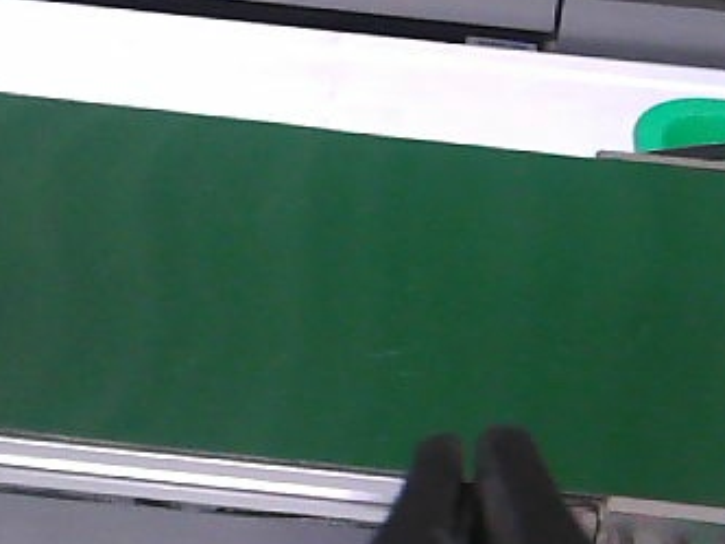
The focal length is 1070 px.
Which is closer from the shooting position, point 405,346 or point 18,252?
point 405,346

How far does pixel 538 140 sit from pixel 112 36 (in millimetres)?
227

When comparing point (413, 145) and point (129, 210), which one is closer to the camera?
point (129, 210)

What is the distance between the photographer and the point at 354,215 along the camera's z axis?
1.192 ft

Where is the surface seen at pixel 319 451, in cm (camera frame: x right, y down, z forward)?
(-1.1, 4.8, 29.3)

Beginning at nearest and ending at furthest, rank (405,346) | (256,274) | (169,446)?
(169,446)
(405,346)
(256,274)

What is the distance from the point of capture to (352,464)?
11.40 inches

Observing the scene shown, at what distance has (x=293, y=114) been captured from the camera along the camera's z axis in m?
0.521

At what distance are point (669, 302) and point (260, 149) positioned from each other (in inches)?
6.03

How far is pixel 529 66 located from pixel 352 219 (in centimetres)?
23.4

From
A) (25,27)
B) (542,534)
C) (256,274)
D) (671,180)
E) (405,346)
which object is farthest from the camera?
(25,27)

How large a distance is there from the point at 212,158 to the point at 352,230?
0.061m

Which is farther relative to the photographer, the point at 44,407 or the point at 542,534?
the point at 44,407

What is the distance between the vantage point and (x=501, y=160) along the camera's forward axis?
0.386 meters

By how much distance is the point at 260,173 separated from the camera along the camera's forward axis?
37.8 centimetres

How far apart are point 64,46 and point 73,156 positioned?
198 millimetres

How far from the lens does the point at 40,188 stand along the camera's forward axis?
36.9 cm

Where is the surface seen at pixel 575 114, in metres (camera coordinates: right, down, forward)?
(0.106, -0.078, 0.525)

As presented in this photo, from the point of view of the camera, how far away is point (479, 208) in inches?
14.44

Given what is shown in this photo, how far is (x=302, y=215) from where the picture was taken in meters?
0.363

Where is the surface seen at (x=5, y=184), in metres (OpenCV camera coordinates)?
(-0.117, -0.029, 0.371)

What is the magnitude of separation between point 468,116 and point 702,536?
28.7 cm

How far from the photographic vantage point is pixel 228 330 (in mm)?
325
